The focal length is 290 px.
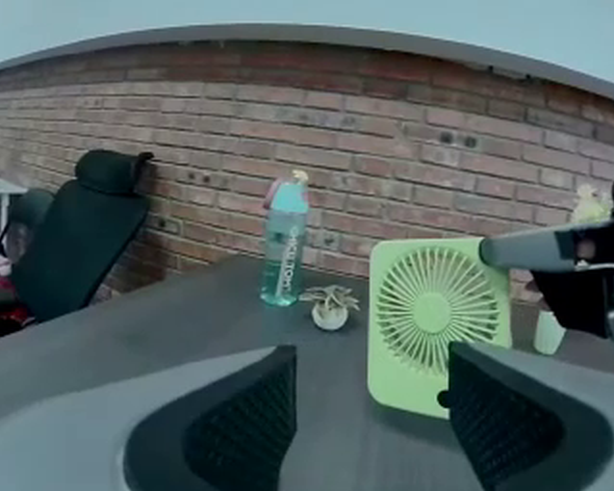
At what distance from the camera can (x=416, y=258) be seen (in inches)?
10.10

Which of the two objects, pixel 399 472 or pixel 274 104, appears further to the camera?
pixel 274 104

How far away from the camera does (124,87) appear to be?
1052 mm

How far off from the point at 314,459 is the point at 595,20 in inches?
44.68

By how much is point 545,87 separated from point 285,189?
32.19 inches

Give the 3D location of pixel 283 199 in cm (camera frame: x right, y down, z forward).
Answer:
(-4.7, -9.0, 57.7)

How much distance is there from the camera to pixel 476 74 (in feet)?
2.150

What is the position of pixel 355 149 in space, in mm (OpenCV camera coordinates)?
(133, -280, 807)

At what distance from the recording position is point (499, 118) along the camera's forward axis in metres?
0.659

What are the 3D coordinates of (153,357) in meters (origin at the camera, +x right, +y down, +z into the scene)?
(-0.215, 0.155, 0.394)

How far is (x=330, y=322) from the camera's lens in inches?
20.51

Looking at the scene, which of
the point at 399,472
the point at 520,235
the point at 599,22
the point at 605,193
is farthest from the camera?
the point at 605,193

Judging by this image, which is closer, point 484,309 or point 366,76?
point 484,309

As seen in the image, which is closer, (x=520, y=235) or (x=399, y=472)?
(x=520, y=235)

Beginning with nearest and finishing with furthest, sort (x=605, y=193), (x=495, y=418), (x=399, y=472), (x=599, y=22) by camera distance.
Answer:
(x=495, y=418) < (x=399, y=472) < (x=599, y=22) < (x=605, y=193)

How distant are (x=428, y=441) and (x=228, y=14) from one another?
107.9cm

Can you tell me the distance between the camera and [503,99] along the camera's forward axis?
0.644m

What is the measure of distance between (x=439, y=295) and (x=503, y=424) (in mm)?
180

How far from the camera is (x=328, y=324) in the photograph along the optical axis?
52.2 cm

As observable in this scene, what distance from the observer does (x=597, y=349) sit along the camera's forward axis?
1.384 feet

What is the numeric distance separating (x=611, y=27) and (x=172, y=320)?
128.0cm

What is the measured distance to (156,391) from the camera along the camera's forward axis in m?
0.081

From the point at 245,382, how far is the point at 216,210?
3.083 ft
